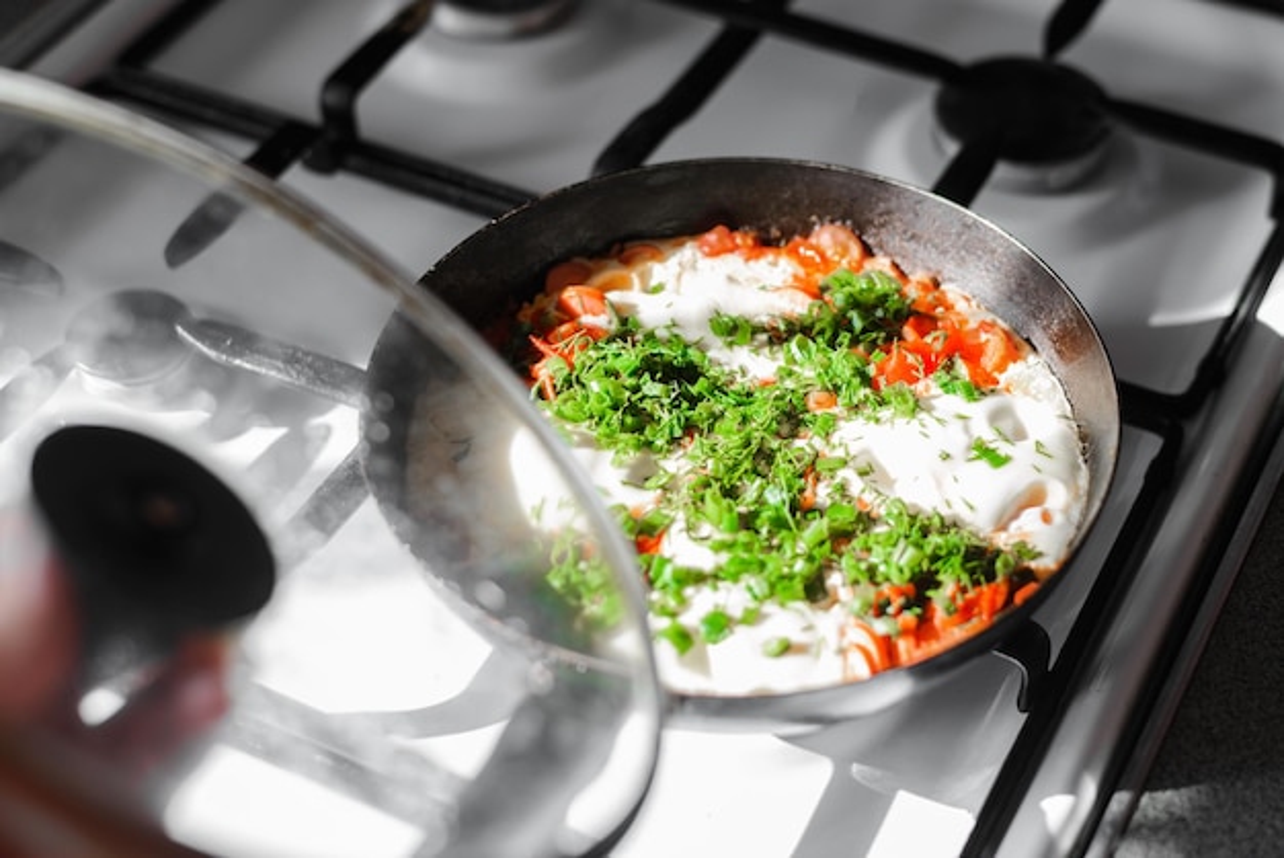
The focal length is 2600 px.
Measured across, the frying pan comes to 26 centimetres.
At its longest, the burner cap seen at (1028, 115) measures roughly 7 centimetres.
